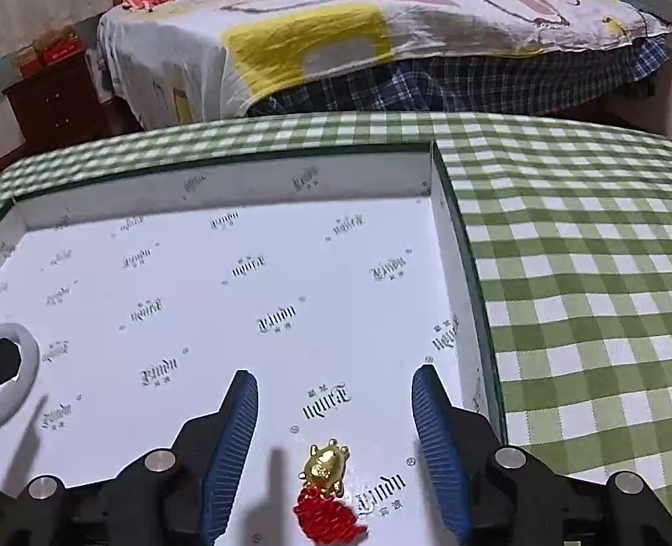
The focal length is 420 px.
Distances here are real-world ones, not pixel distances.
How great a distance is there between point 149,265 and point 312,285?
10.1cm

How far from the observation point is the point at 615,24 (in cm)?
75.9

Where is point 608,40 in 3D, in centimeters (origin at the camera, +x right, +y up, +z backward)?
(66.8, 57.1, -73.6)

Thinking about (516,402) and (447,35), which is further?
(447,35)

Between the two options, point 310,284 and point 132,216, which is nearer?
point 310,284

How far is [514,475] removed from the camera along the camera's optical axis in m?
0.07

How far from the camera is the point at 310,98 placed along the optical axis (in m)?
0.47

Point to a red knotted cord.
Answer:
(328, 520)

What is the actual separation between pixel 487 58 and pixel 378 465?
25.72 inches

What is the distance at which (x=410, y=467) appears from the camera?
0.13m

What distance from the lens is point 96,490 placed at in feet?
0.22

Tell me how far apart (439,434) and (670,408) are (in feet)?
0.41

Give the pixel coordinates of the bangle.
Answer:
(29, 365)

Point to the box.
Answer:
[456,244]

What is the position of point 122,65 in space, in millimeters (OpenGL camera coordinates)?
(-757, 737, -1198)

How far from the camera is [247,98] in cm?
40.6

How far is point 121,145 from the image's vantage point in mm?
419

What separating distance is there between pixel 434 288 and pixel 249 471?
113 millimetres

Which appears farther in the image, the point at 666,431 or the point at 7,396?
the point at 7,396

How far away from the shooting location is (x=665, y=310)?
0.529 ft
